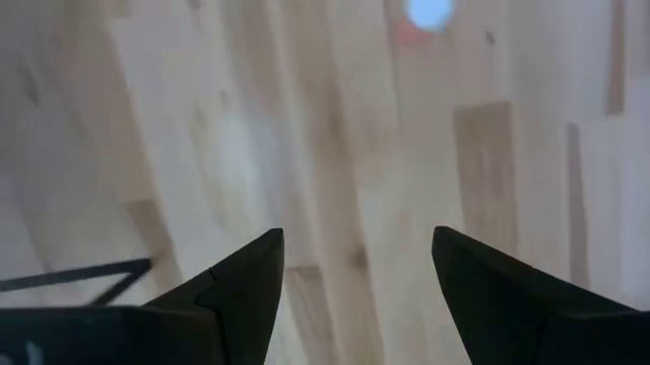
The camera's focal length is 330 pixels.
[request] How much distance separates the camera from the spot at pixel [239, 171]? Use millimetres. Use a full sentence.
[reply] In this image, the depth of the spot at pixel [239, 171] is roughly 285 mm.
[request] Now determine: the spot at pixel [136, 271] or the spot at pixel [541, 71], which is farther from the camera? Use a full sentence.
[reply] Depth comparison of the spot at pixel [136, 271] and the spot at pixel [541, 71]: the farther is the spot at pixel [136, 271].
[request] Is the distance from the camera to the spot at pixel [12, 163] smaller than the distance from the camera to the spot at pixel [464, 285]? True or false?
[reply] false
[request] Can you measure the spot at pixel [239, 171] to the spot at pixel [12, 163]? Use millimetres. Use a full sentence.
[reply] The direct distance between the spot at pixel [239, 171] and the spot at pixel [12, 163] works out to 205 mm.
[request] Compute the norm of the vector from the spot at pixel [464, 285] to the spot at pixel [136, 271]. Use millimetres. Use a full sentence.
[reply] From the spot at pixel [464, 285] to the spot at pixel [136, 271] it is 302 mm.
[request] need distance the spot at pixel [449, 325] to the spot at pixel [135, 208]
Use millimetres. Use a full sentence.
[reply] A straight line from the spot at pixel [449, 325] to the spot at pixel [135, 208] would be 311 mm long.
